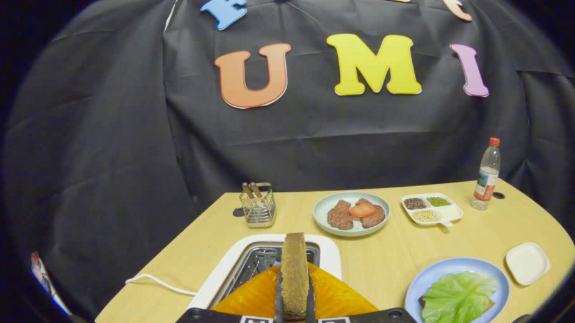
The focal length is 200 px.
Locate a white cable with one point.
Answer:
(160, 282)

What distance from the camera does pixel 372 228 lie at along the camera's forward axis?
388 millimetres

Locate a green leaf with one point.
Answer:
(458, 297)

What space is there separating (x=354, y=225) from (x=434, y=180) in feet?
1.836

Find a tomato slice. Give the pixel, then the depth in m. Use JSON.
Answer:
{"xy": [366, 210], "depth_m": 0.470}

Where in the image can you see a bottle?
[487,174]

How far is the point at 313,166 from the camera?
2.606ft

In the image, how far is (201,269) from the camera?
34.7 cm

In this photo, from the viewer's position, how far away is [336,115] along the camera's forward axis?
737mm

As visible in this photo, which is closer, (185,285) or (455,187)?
(185,285)

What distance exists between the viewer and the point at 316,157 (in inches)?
30.88

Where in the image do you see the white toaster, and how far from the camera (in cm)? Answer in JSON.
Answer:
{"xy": [328, 246], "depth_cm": 18.2}

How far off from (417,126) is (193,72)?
100.1 cm

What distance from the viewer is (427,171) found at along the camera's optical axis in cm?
70.7

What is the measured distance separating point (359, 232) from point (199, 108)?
0.815m

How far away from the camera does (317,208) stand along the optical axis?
1.732ft

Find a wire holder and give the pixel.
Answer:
(258, 205)

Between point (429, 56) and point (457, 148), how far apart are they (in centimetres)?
48.7

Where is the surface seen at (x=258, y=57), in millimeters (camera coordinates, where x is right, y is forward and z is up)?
(-132, 735, 507)

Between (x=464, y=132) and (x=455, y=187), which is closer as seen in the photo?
(x=455, y=187)

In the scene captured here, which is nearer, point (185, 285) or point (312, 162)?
point (185, 285)

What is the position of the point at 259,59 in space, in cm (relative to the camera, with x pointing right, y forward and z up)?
(-12.6, 73.6, 49.5)

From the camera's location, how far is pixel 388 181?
0.751 m
